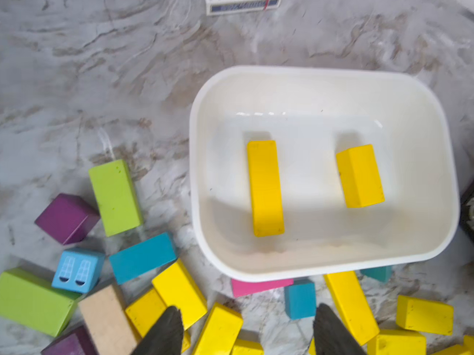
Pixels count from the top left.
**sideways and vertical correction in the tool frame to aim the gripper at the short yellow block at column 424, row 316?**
It's 18.8 cm right and 15.3 cm down.

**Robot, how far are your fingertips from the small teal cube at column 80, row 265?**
Distance is 17.6 cm.

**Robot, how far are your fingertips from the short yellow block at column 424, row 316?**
Distance is 26.6 cm.

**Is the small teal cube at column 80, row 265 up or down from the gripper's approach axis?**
It's down.

